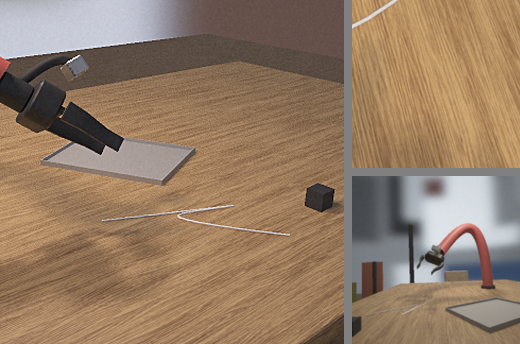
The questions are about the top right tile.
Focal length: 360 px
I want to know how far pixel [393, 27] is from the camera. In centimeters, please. Approx. 29.3 centimeters
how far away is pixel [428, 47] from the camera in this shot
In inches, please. Approx. 12.0 inches
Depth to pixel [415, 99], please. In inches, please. Approx. 11.0 inches
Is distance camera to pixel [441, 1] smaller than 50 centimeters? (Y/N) Y
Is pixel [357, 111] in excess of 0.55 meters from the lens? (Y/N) N
